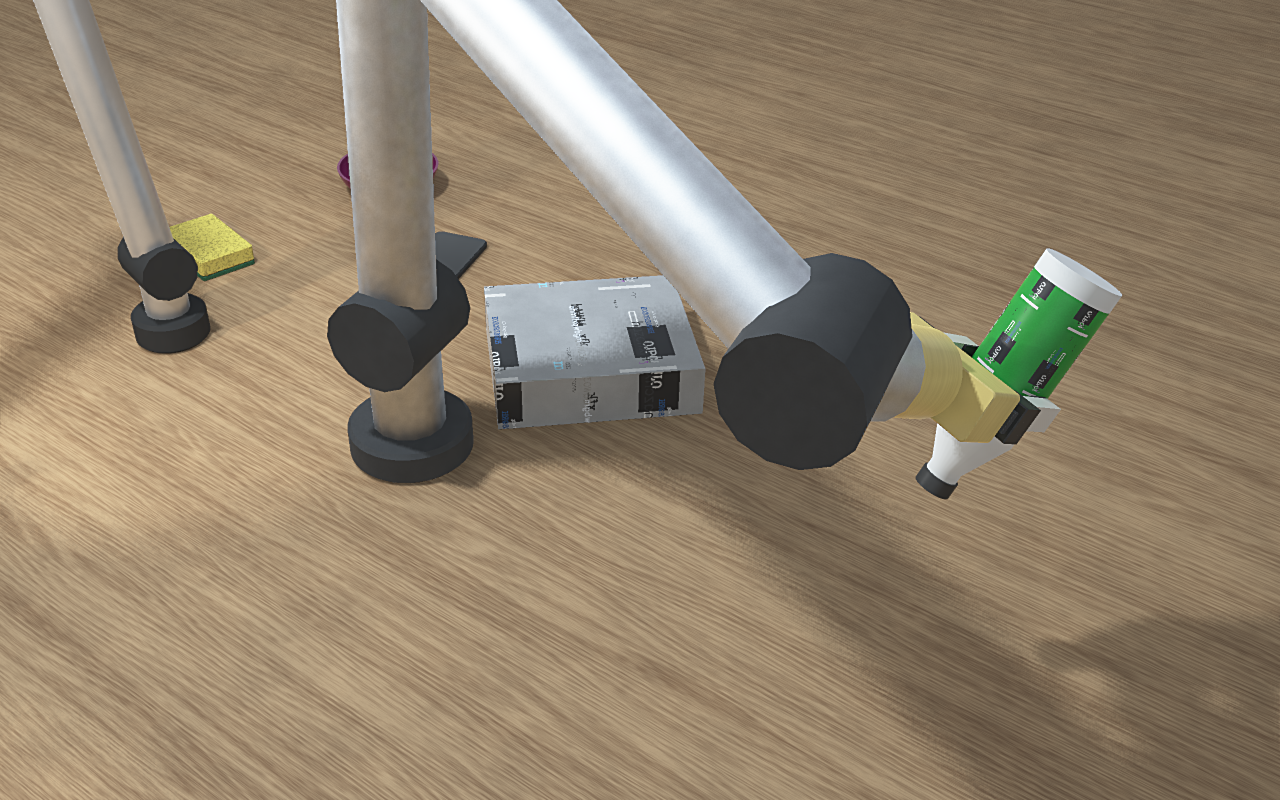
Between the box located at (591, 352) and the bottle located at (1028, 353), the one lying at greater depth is the box.
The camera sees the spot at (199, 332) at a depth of 1.42 m.
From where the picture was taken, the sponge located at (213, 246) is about 1.55 m away.
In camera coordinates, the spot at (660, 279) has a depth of 1.45 m.
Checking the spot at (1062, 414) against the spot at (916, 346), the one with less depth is the spot at (916, 346).
